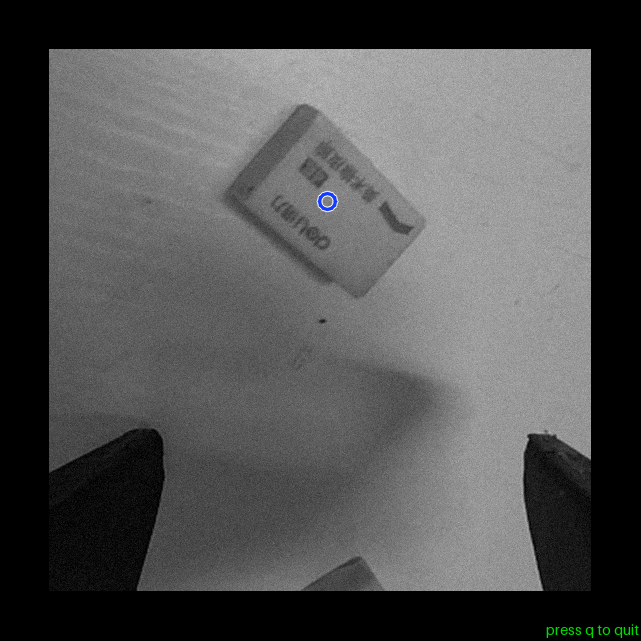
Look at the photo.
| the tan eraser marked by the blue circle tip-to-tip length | 0.034 m |
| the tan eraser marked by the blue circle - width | 0.022 m |
